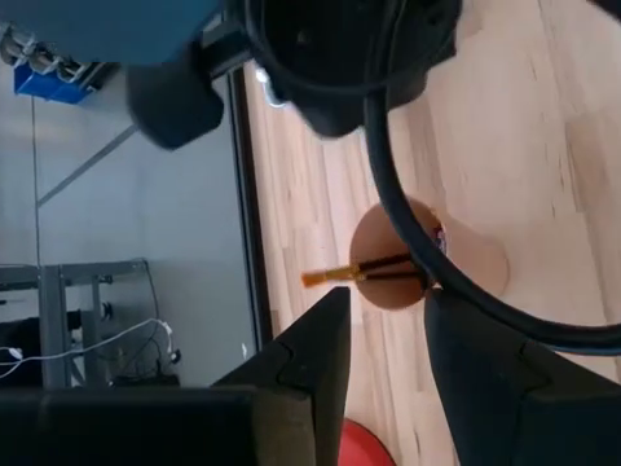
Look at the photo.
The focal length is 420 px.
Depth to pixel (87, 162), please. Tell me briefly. Measured from the camera, pixel (87, 162) is 3.48 m away.
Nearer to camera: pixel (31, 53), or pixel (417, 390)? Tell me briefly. Looking at pixel (31, 53) and pixel (417, 390), the camera sits closer to pixel (417, 390).
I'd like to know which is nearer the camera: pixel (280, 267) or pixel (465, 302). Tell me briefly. Of pixel (280, 267) and pixel (465, 302), the lower depth value goes to pixel (465, 302).
